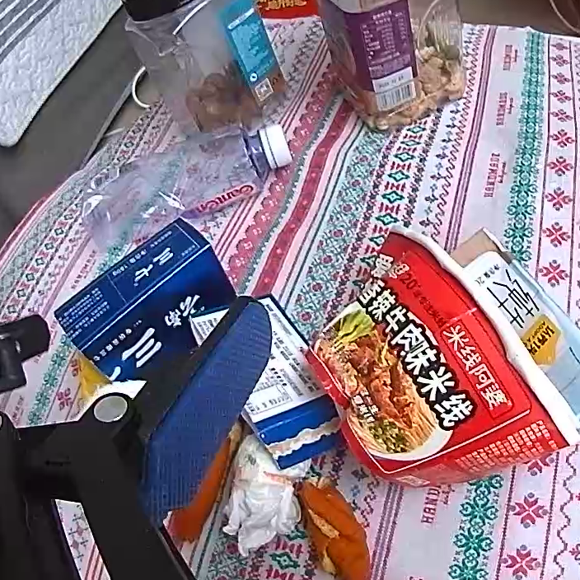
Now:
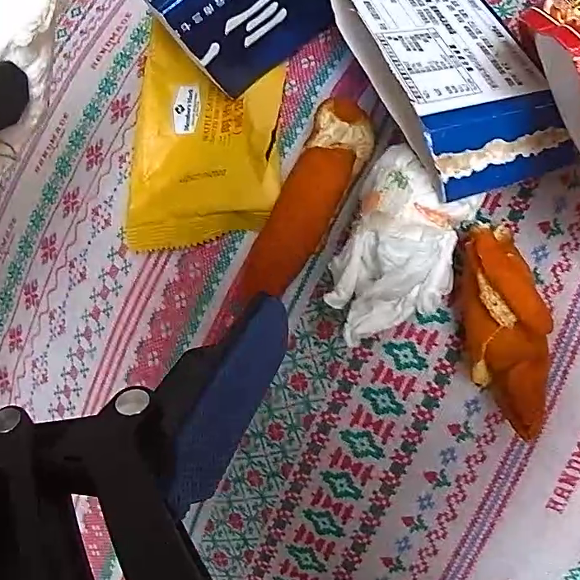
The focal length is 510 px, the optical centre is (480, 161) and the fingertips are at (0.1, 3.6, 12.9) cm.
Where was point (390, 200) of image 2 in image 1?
[247, 472]
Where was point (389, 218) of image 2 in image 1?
[249, 482]
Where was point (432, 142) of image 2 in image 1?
[263, 437]
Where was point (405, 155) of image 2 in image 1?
[254, 442]
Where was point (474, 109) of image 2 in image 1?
[288, 412]
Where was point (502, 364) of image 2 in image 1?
[338, 561]
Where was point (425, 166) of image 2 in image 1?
[265, 449]
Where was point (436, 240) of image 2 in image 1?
[279, 492]
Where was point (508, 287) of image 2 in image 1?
[330, 515]
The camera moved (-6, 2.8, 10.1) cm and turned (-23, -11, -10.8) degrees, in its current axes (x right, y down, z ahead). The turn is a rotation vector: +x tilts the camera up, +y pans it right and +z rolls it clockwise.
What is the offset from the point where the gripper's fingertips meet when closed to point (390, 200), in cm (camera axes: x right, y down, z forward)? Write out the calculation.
Match in image 1: (247, 472)
Lens distortion: too large to triangulate
Depth ≈ 14.8 cm
Right of the camera = (x - centre x) × depth / focal length = (390 - 480) × 14.8 / 510 = -2.6 cm
Down from the camera = (y - centre y) × depth / focal length = (200 - 161) × 14.8 / 510 = 1.1 cm
Offset = (right, down, depth) - fingertips = (-2.6, 1.1, 14.8) - (0.1, 3.6, 12.9) = (-2.7, -2.5, 1.9) cm
Between the fingers? no
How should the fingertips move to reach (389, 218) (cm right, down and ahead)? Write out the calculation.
Match in image 1: (249, 482)
Lens distortion: too large to triangulate
Depth ≈ 14.6 cm
Right of the camera = (x - centre x) × depth / focal length = (389 - 480) × 14.6 / 510 = -2.6 cm
Down from the camera = (y - centre y) × depth / focal length = (218 - 161) × 14.6 / 510 = 1.6 cm
Offset = (right, down, depth) - fingertips = (-2.6, 1.6, 14.6) - (0.1, 3.6, 12.9) = (-2.7, -2.0, 1.7) cm
Between the fingers? no
